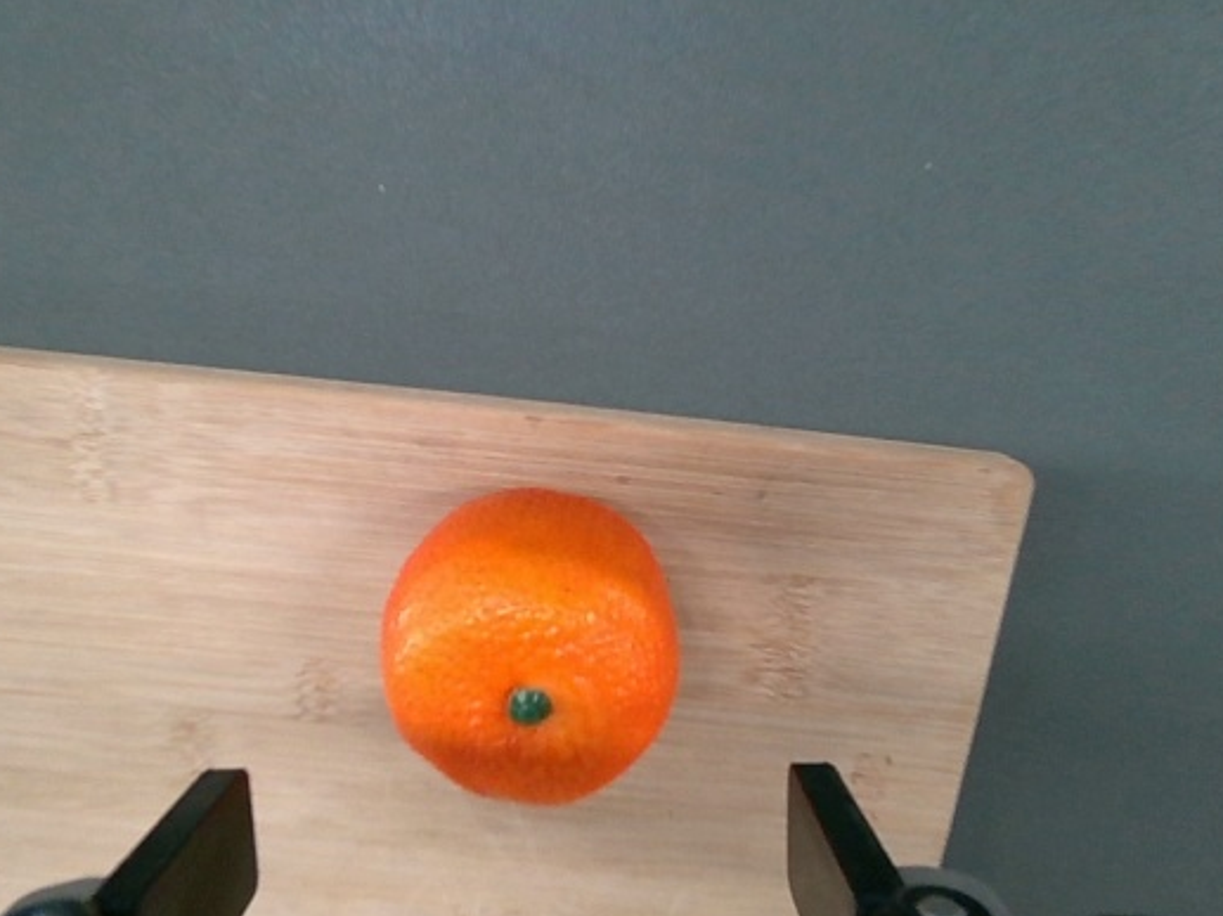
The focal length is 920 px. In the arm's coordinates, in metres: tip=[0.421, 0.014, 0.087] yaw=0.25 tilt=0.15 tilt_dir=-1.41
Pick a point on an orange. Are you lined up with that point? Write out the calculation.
Orange: at (531, 640)
Going straight down, the gripper lands at: (534, 743)
Error right in the picture ≈ 0.001 m
Error up in the picture ≈ 0.023 m
Picture right, in the arm's axes = (cos(yaw), sin(yaw)) = (cos(0.25), sin(0.25)) = (0.969, 0.247)
Picture up, in the arm's axes = (-sin(yaw), cos(yaw)) = (-0.247, 0.969)
Move = error right × picture right + error up × picture up = 0.001 × (0.969, 0.247) + 0.023 × (-0.247, 0.969) = (-0.005, 0.023) m
New position = tip + move = (0.421, 0.014) + (-0.005, 0.023) = (0.416, 0.037) m
Length of the move = √((-0.005)² + 0.023²) = 0.024 m
Lined up (within 0.02 m)? 0.024 ≥ 0.02, so no
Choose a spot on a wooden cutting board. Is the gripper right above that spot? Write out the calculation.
Wooden cutting board: at (105, 576)
Going straight down, the gripper lands at: (534, 743)
Error right in the picture ≈ -0.116 m
Error up in the picture ≈ 0.019 m
Picture right, in the arm's axes = (cos(yaw), sin(yaw)) = (cos(0.25), sin(0.25)) = (0.969, 0.247)
Picture up, in the arm's axes = (-sin(yaw), cos(yaw)) = (-0.247, 0.969)
Move = error right × picture right + error up × picture up = -0.116 × (0.969, 0.247) + 0.019 × (-0.247, 0.969) = (-0.117, -0.010) m
New position = tip + move = (0.421, 0.014) + (-0.117, -0.010) = (0.304, 0.004) m
Length of the move = √((-0.117)² + (-0.010)²) = 0.117 m
Lined up (within 0.02 m)? 0.117 ≥ 0.02, so no
